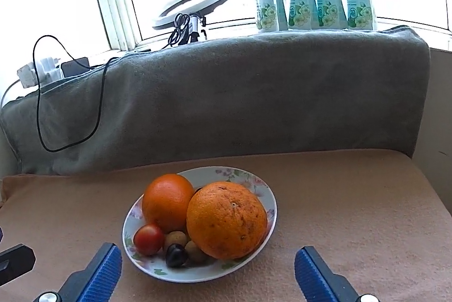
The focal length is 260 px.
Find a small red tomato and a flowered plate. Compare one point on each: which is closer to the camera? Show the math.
Small red tomato: pixel (148, 239), depth ≈ 25.0 cm
Flowered plate: pixel (257, 183), depth ≈ 30.6 cm
Comparison: 25.0 < 30.6
Closer: small red tomato
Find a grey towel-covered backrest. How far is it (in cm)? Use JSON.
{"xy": [246, 96], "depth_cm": 32.8}
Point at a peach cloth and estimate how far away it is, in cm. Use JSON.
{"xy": [350, 208], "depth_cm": 26.9}
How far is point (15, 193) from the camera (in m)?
0.477
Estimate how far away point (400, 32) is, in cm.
23.7
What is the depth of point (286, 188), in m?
0.323
